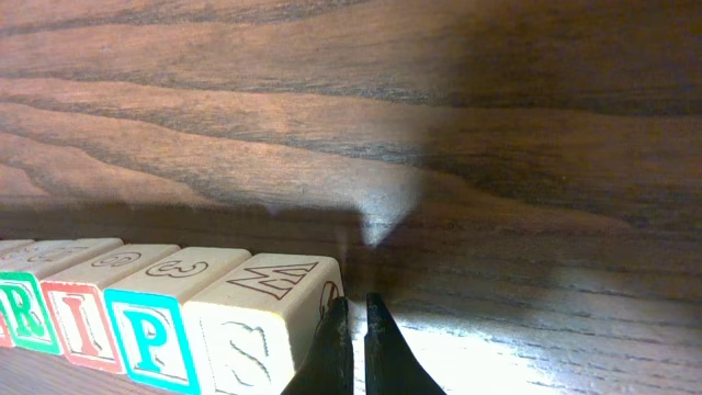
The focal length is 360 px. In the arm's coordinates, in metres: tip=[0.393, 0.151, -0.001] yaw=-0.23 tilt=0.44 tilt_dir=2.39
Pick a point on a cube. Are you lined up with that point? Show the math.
Cube: at (71, 290)
Where the gripper would land: (359, 309)
Error right in the image ≈ -0.075 m
Error up in the image ≈ 0.007 m
Image right, in the arm's axes = (cos(yaw), sin(yaw)) = (cos(-0.23), sin(-0.23)) = (0.974, -0.228)
Image up, in the arm's axes = (-sin(yaw), cos(yaw)) = (0.228, 0.974)
Move = error right * image right + error up * image up = -0.075 * (0.974, -0.228) + 0.007 * (0.228, 0.974) = (-0.071, 0.024) m
New position = tip + move = (0.393, 0.151) + (-0.071, 0.024) = (0.322, 0.175) m
Distance to move = sqrt((-0.071)^2 + 0.024^2) = 0.075 m
Lined up (within 0.02 m)? 0.075 >= 0.02, so no
